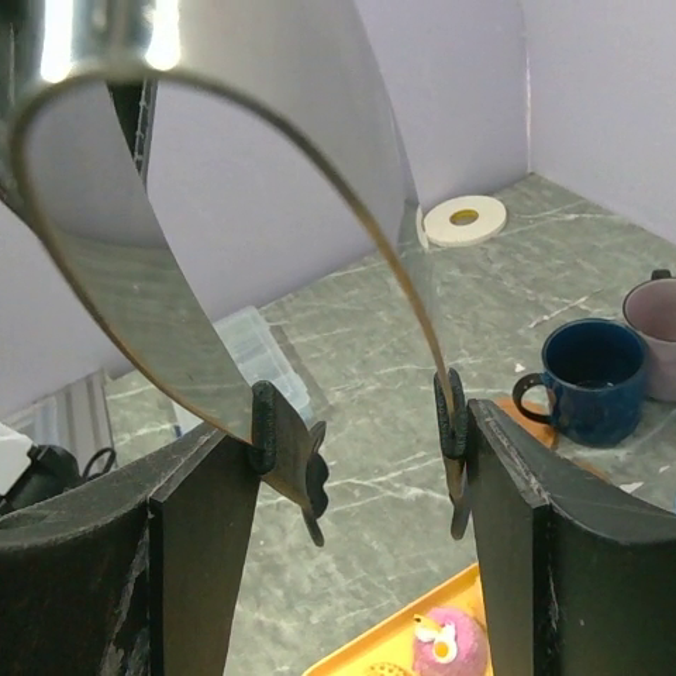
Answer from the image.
If the robot picked up the yellow rectangular tray at pixel <385, 644>, it would carry it to the mauve mug at pixel <675, 309> by moving it to the right in the frame.
The side of the image the yellow rectangular tray at pixel <385, 644> must move toward to reach the dark-blue mug at pixel <592, 352> is the right.
The vertical direction in the picture that takes the yellow rectangular tray at pixel <385, 644> to the mauve mug at pixel <675, 309> is up.
Toward the dark-blue mug at pixel <592, 352>, the yellow rectangular tray at pixel <385, 644> must move in the image in this vertical direction: up.
